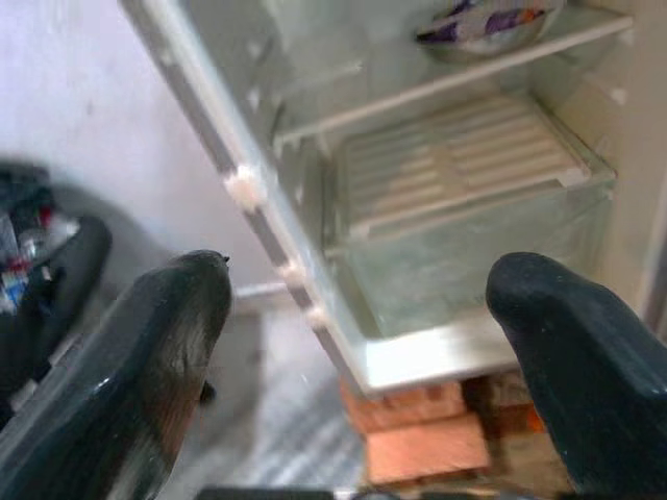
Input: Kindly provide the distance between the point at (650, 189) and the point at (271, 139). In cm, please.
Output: 41.8
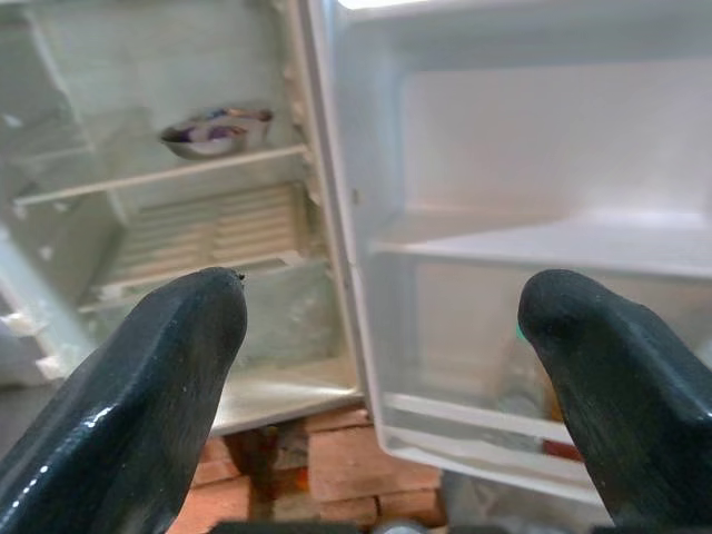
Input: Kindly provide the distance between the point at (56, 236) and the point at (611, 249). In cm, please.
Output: 70.0
